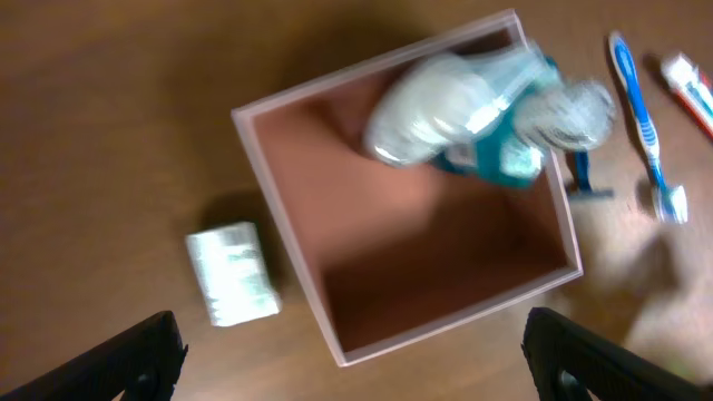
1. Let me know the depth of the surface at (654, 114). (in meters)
0.348m
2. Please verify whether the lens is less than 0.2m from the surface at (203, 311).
no
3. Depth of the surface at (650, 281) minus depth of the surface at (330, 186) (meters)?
0.051m
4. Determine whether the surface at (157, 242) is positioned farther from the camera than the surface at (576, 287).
no
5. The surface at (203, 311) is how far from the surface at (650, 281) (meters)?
0.455m
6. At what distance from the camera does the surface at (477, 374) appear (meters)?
0.376m
